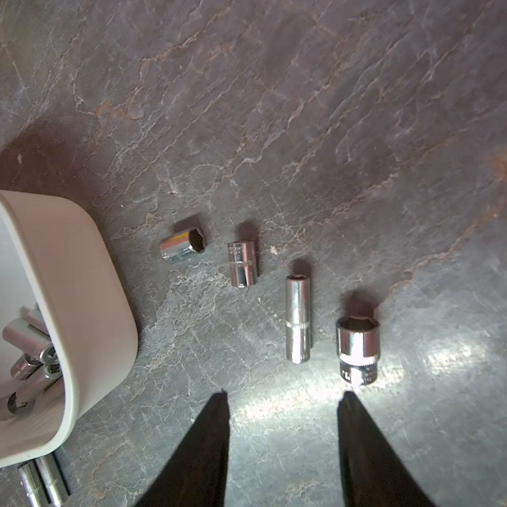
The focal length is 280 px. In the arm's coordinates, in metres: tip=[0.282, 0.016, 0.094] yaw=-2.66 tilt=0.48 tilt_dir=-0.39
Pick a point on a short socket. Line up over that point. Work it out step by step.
Short socket: pixel (358, 339)
Spot straight below the gripper: (325, 323)
Offset right in the image ≈ 0.021 m
Offset up in the image ≈ 0.001 m
Image right, in the arm's axes = (cos(yaw), sin(yaw)) = (cos(-2.66), sin(-2.66)) = (-0.886, -0.463)
Image up, in the arm's axes = (-sin(yaw), cos(yaw)) = (0.463, -0.886)
Move = offset right · image right + offset up · image up = 0.021 · (-0.886, -0.463) + 0.001 · (0.463, -0.886) = (-0.018, -0.011) m
Goal = tip + move = (0.282, 0.016) + (-0.018, -0.011) = (0.264, 0.005) m
Distance to move = √((-0.018)² + (-0.011)²) = 0.021 m
Lined up before moving (within 0.02 m)? 0.021 ≥ 0.02, so no
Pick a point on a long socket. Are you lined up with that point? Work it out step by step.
Long socket: pixel (297, 284)
Spot straight below the gripper: (325, 323)
Offset right in the image ≈ -0.015 m
Offset up in the image ≈ 0.025 m
Image right, in the arm's axes = (cos(yaw), sin(yaw)) = (cos(-2.66), sin(-2.66)) = (-0.886, -0.463)
Image up, in the arm's axes = (-sin(yaw), cos(yaw)) = (0.463, -0.886)
Move = offset right · image right + offset up · image up = -0.015 · (-0.886, -0.463) + 0.025 · (0.463, -0.886) = (0.025, -0.015) m
Goal = tip + move = (0.282, 0.016) + (0.025, -0.015) = (0.307, 0.001) m
Distance to move = √(0.025² + (-0.015)²) = 0.029 m
Lined up (within 0.02 m)? 0.029 ≥ 0.02, so no
